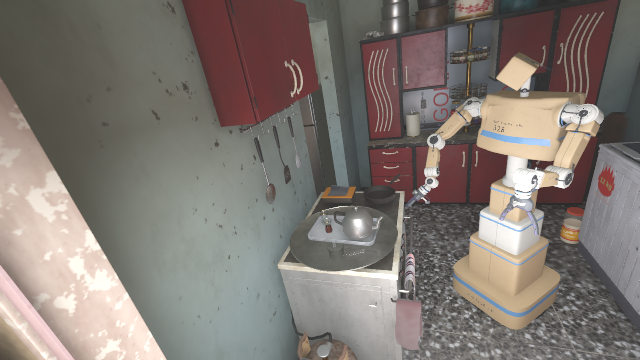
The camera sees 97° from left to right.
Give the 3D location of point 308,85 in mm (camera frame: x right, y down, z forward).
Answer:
(-65, -538, 1617)

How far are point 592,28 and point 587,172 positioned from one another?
1.236 metres

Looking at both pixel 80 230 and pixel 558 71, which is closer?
pixel 80 230

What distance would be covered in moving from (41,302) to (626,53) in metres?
4.057

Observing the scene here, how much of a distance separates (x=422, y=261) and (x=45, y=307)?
2.457 metres

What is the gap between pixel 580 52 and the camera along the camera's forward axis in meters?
2.397

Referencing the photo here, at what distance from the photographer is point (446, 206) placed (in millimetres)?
3166

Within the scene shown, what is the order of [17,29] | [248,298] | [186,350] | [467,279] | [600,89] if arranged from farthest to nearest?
1. [600,89]
2. [467,279]
3. [248,298]
4. [186,350]
5. [17,29]

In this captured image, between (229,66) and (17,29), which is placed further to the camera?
(229,66)

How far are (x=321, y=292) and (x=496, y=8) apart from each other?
9.887 ft

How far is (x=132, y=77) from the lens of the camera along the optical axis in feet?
2.686

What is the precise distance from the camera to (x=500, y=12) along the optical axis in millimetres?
2522

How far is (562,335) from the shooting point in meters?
1.712

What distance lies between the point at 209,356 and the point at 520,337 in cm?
179.9

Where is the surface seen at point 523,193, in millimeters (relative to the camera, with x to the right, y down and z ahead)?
(848, 56, 1184)

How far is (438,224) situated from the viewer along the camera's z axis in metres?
2.894

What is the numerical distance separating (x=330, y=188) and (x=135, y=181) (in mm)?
1335

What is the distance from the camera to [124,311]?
1.871 ft

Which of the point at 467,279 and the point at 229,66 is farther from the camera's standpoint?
the point at 467,279

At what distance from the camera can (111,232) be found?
75.4cm

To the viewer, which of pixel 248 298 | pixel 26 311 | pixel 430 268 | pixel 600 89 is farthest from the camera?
pixel 600 89

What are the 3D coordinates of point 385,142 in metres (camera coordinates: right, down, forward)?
(0.725, -0.415, 3.144)

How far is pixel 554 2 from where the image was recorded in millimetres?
2345
